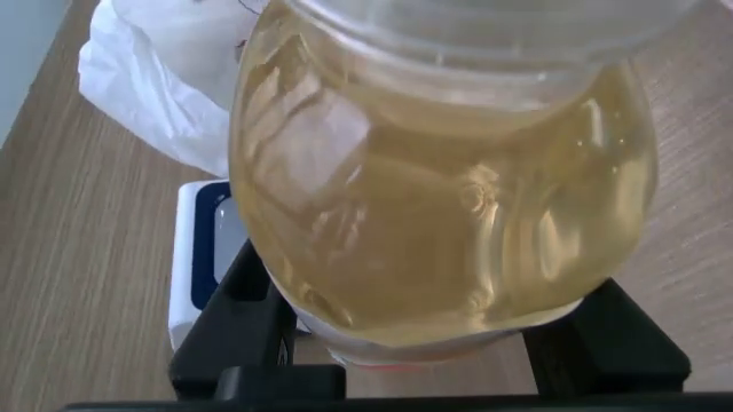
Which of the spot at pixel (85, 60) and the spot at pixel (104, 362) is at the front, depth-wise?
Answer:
the spot at pixel (104, 362)
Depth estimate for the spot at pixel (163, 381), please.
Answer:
209 millimetres
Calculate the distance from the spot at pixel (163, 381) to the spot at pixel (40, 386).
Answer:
57 millimetres
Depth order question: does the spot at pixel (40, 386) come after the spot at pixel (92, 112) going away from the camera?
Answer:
no
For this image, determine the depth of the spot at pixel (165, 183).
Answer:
275 millimetres
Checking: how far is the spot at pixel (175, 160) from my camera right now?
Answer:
289 millimetres
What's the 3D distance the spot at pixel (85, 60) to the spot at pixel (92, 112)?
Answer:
39 millimetres
